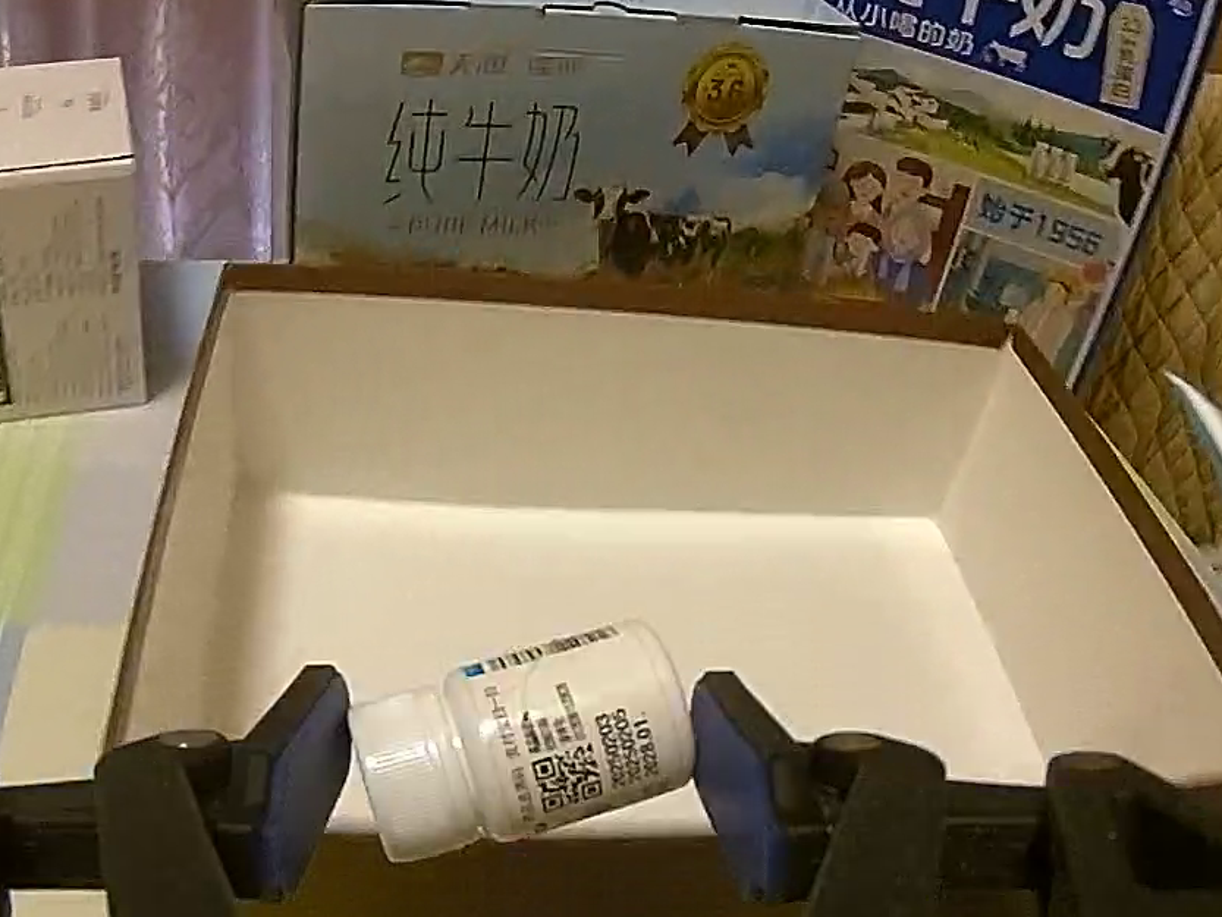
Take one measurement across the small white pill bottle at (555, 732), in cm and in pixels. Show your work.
Physical span ≈ 4.1 cm
Opposite edges: (368, 790), (683, 693)
Apparent span = √((683 − 368)² + (790 − 693)²) = 330 px
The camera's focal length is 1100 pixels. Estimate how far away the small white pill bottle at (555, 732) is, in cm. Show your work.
Distance from the camera = focal length × physical span / apparent span = 1100 × 4.1 / 330 = 13.7 cm
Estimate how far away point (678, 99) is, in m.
0.499
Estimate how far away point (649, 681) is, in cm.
13.5
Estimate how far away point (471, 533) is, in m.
0.477
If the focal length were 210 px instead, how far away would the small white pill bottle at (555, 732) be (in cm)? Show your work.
Distance from the camera = focal length × physical span / apparent span = 210 × 4.1 / 330 = 2.6 cm
